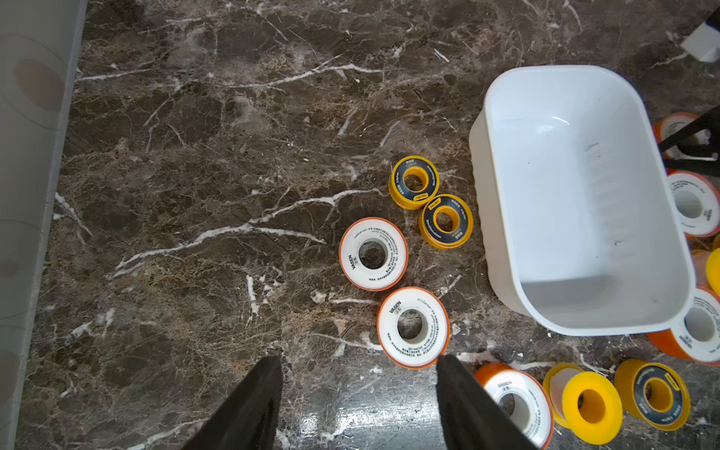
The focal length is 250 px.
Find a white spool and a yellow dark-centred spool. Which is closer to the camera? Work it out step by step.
White spool: at (416, 352), depth: about 24.5 cm
Yellow dark-centred spool: at (416, 166), depth: about 28.8 cm
Compare the depths: 24.5 < 28.8
Answer: white spool
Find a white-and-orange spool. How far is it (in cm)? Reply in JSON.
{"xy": [503, 381], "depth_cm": 24.0}
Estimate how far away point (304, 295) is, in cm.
27.4
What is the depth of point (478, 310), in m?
0.276
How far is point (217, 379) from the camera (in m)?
0.256
